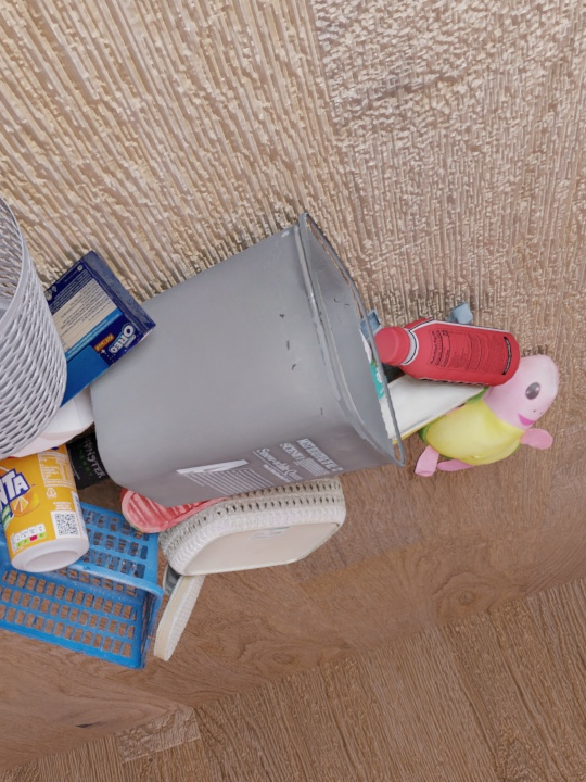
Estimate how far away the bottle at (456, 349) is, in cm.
101.0
